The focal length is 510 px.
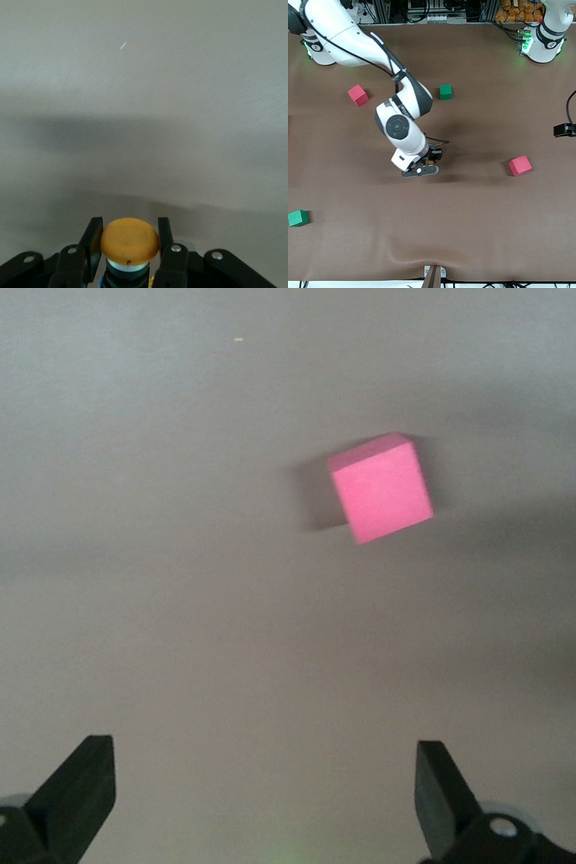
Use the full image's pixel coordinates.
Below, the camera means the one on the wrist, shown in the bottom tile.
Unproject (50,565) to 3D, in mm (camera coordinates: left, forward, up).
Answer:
(211, 459, 9)

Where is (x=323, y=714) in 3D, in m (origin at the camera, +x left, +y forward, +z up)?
(-0.036, 0.515, -0.140)

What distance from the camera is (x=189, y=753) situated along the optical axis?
1.755ft

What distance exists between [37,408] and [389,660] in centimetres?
37.5

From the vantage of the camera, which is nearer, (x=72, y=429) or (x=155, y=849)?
(x=72, y=429)

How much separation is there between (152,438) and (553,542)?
354mm

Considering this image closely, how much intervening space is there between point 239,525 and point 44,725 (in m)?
0.295

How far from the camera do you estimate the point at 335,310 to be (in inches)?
14.97

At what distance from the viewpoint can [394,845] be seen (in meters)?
0.580

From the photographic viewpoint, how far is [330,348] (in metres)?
0.390

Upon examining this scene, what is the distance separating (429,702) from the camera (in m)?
0.507

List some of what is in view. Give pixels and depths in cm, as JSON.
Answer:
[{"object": "pink cube", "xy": [380, 489], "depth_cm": 37.2}]

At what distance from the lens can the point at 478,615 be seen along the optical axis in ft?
1.547

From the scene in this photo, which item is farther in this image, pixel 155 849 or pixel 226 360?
pixel 155 849

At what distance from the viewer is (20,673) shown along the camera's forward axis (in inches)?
19.74

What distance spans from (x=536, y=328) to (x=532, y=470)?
0.108m

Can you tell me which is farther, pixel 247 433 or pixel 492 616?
pixel 492 616

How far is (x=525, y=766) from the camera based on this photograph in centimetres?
53.6
